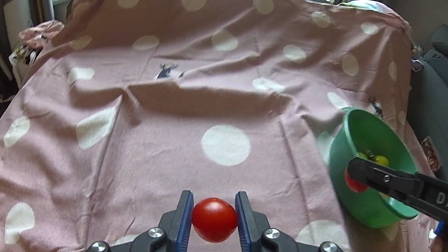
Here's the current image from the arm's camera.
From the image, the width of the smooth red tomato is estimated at 1.1 in.
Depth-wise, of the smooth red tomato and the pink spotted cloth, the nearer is the smooth red tomato.
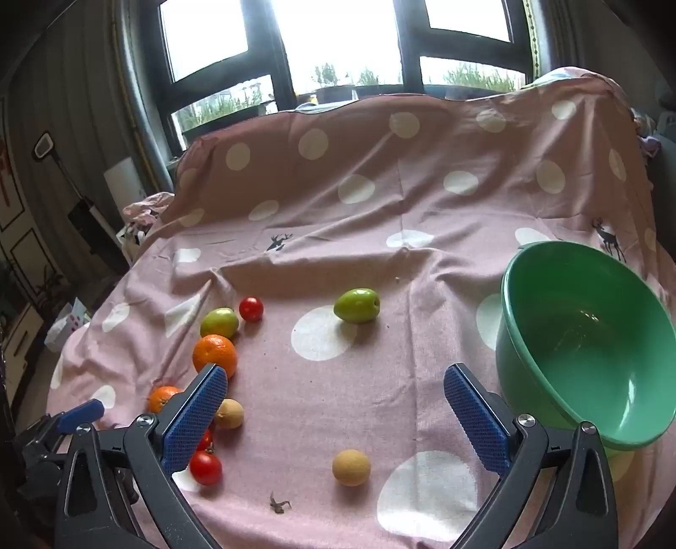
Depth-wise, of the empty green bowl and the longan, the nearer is the longan.
